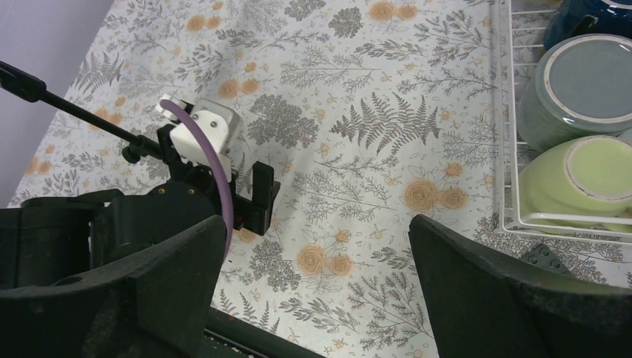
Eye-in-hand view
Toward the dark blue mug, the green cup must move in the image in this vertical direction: up.
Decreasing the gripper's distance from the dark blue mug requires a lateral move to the right.
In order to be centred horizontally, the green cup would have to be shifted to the left.
